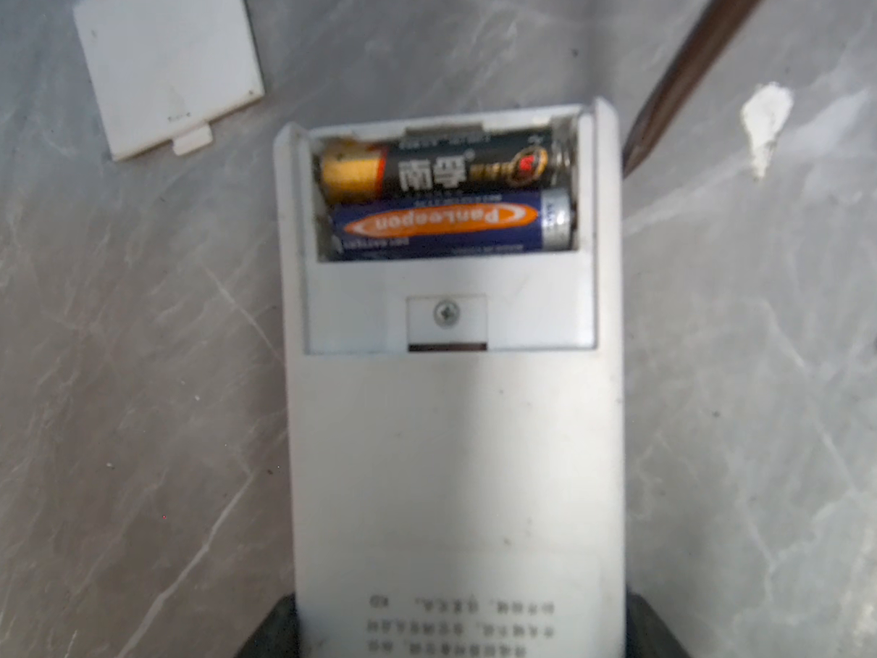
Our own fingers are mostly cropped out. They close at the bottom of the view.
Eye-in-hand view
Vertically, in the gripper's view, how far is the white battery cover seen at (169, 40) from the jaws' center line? 3.8 inches up.
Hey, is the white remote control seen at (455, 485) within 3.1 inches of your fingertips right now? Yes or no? Yes.
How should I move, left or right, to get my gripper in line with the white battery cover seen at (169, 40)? Left.
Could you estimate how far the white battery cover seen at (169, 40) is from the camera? ~4.6 inches.
